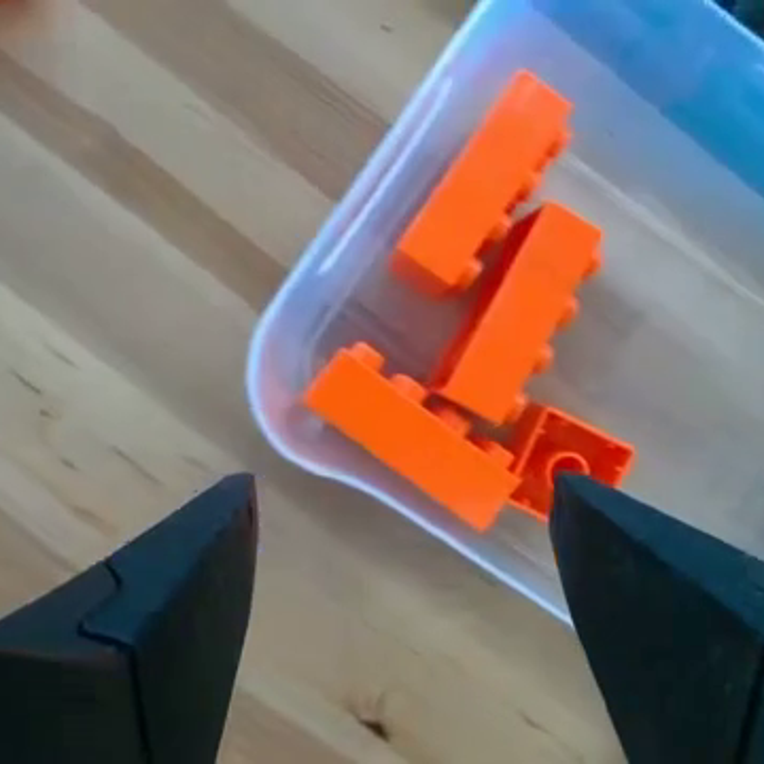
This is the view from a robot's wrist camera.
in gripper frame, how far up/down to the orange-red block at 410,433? Down: 2.8 cm
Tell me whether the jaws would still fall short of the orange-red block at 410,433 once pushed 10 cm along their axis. No
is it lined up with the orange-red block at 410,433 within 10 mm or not No
